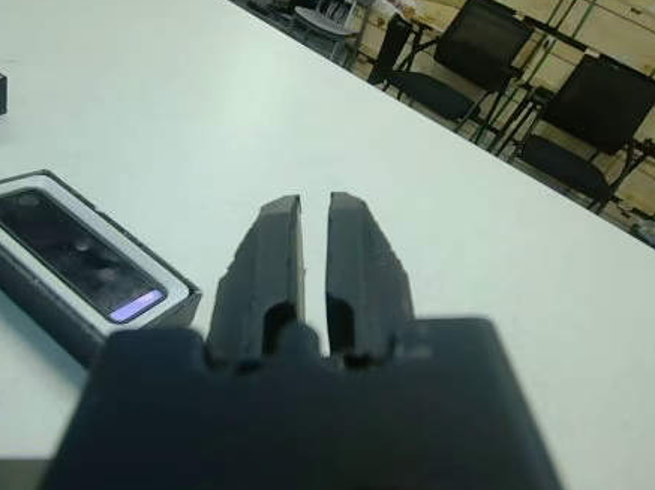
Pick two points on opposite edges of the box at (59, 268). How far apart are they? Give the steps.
Real size ≈ 5.2 cm
Opposite edges: (25, 310), (104, 213)
Apparent size = √((104 − 25)² + (310 − 213)²) = 125 px
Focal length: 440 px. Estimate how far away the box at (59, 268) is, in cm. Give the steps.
Depth = focal length × real size ÷ apparent size = 440 × 5.2 ÷ 125 = 18.3 cm
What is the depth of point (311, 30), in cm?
250.5
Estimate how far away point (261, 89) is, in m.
0.481
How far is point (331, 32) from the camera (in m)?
2.448
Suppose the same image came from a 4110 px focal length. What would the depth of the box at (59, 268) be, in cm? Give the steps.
Depth = focal length × real size ÷ apparent size = 4110 × 5.2 ÷ 125 = 171.0 cm
